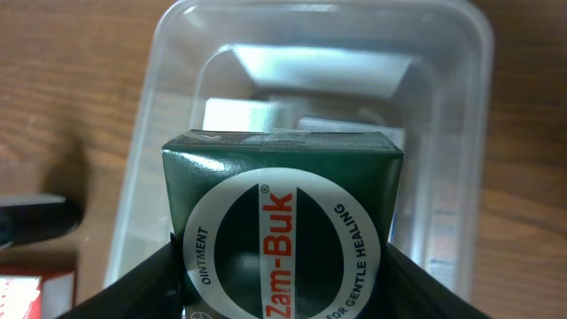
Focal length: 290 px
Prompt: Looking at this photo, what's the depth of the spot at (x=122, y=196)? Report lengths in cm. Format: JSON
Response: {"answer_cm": 23.6}

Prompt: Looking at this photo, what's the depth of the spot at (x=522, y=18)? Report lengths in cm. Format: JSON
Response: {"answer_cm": 18.8}

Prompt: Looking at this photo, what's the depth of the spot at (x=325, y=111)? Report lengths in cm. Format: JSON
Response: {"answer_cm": 20.6}

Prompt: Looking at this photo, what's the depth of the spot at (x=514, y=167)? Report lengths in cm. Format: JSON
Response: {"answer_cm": 18.0}

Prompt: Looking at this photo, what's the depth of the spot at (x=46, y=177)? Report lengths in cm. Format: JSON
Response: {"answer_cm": 25.3}

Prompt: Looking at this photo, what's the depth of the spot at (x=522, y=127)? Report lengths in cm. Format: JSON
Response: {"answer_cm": 18.1}

